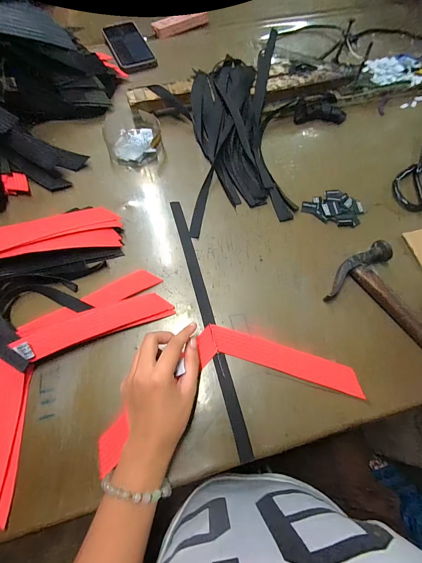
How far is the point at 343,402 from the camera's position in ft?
1.116

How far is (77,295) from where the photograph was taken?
1.254ft

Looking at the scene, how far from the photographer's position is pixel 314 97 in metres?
0.542

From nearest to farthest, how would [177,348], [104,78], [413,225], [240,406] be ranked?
1. [177,348]
2. [240,406]
3. [413,225]
4. [104,78]

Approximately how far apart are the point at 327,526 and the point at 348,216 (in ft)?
1.308

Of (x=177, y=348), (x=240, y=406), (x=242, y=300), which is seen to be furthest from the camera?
(x=242, y=300)

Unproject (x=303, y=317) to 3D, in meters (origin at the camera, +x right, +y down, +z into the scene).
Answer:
(0.129, 0.051, 0.385)

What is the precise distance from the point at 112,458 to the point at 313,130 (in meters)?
0.623

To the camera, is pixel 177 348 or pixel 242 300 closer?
pixel 177 348

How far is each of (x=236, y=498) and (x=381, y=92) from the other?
2.464ft

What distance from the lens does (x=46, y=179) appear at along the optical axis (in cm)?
46.4

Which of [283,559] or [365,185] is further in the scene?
[365,185]

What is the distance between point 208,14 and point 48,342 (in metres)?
0.852

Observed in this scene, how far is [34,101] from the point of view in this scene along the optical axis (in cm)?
47.8

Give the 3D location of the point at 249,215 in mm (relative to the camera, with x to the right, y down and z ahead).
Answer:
(63, -108, 452)

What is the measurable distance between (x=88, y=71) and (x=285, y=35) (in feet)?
1.644

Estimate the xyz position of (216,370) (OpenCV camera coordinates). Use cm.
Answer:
(0.7, 11.4, 35.3)

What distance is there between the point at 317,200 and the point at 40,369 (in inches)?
18.64

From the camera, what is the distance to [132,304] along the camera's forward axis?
0.381 m

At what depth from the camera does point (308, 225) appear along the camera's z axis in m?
0.444

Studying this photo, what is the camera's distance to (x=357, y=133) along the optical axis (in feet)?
1.752

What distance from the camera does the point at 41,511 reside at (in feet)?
0.971
